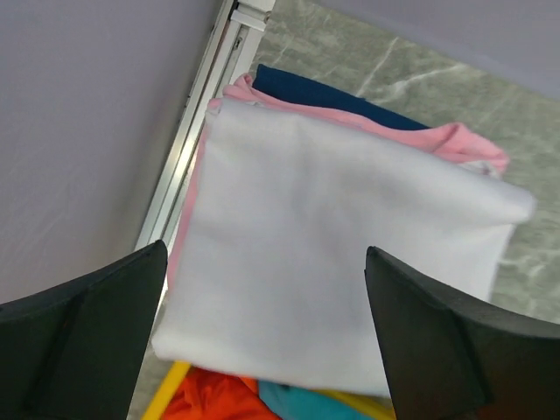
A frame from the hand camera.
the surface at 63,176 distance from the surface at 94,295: 0.135 m
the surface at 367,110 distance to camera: 0.289 m
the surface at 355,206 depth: 0.251 m
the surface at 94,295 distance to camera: 0.092 m
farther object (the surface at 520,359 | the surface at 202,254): the surface at 202,254
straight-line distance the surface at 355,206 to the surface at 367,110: 0.092 m
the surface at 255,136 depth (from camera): 0.237 m
